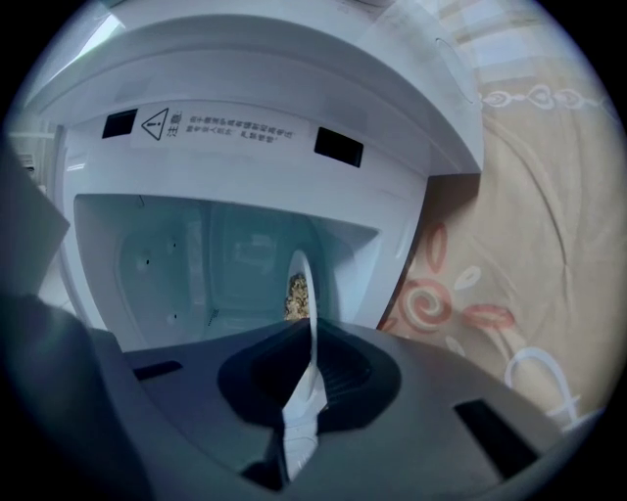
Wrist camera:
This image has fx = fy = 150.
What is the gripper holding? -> a white spoon-like utensil
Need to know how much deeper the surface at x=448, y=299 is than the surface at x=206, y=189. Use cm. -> ~2.8 cm.
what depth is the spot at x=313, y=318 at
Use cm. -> ~10.1 cm.
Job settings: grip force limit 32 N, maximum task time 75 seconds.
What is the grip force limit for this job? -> 32 N
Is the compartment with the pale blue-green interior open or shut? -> open
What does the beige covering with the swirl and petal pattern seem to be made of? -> fabric
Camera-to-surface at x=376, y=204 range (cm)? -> ~6.7 cm.
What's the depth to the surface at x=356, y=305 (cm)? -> ~9.5 cm.
